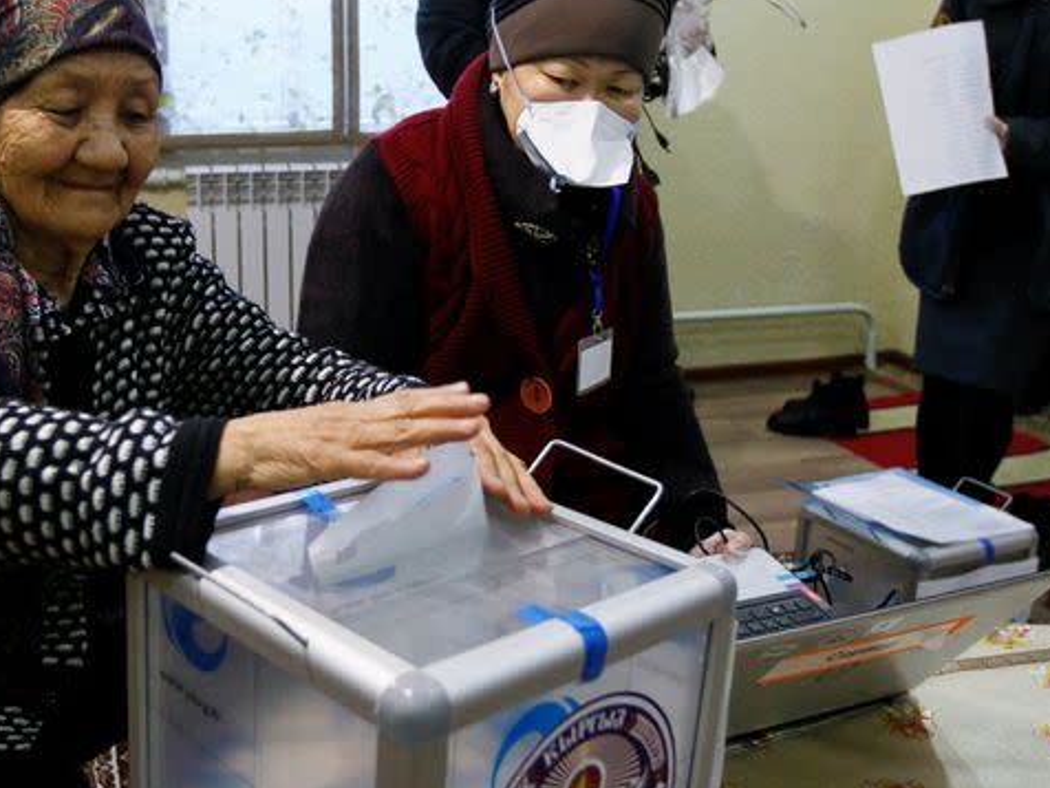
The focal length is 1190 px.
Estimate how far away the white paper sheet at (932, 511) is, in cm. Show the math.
Endpoints: (807, 488), (1031, 533)
Physical size ≈ 26.8 cm
Apparent size = sqrt((1031 - 807)^2 + (533 - 488)^2) = 228 px
Depth = focal length * physical size / apparent size = 1190 * 26.8 / 228 = 139.9 cm
